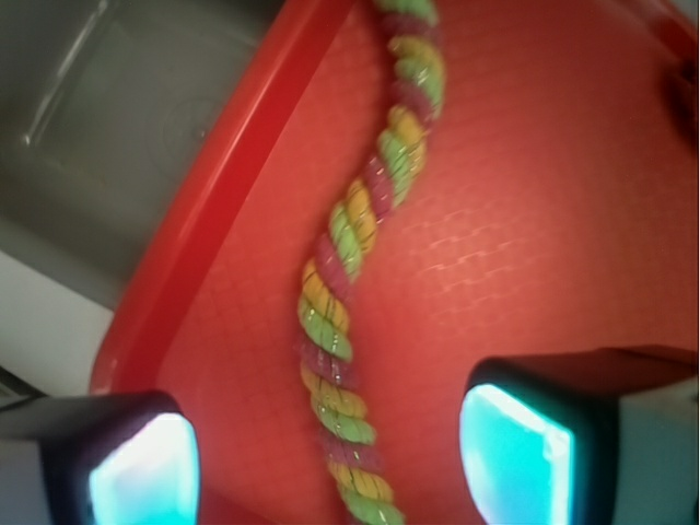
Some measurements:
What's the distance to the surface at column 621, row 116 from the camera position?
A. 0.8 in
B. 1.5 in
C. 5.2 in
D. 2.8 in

C

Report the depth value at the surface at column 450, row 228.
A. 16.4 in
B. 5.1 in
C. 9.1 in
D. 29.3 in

B

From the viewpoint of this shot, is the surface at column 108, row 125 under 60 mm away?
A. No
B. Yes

A

